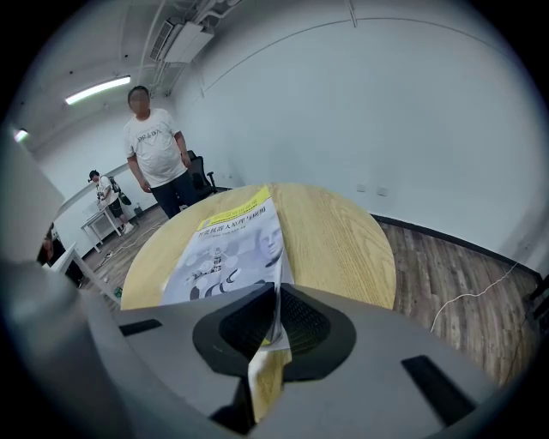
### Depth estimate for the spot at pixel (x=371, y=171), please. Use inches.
43.1 in.

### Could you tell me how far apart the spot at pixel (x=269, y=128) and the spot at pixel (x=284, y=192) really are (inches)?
About 60.8 in, straight-line.

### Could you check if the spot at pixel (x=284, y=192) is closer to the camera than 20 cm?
No.

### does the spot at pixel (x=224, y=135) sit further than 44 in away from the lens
Yes.

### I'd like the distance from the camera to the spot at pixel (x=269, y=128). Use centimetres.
Estimated at 147.6 cm.

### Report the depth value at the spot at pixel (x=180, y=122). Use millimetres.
Around 2539 mm.

